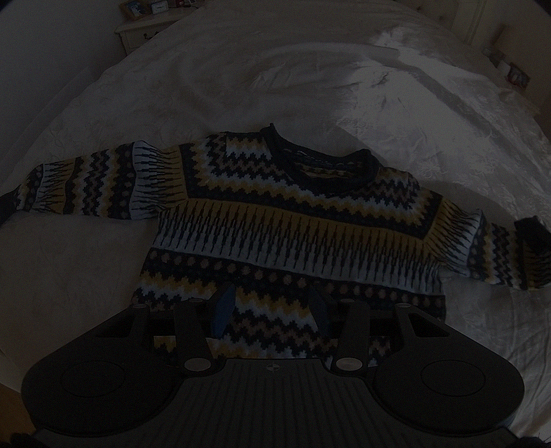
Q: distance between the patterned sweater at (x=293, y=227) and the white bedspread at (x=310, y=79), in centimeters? 39.3 cm
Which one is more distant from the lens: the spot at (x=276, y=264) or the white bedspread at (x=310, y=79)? the white bedspread at (x=310, y=79)
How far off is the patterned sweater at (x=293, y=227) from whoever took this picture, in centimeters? 33.9 cm
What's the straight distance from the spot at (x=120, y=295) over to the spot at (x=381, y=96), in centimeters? 63.9 cm
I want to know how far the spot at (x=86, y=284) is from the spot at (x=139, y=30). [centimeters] 165.9 cm
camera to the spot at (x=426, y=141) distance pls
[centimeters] 43.6 cm
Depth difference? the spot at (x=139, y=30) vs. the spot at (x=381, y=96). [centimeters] 57.4 cm
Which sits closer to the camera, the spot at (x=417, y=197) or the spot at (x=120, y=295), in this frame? the spot at (x=120, y=295)
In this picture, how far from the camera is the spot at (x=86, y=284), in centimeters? 27.3 cm
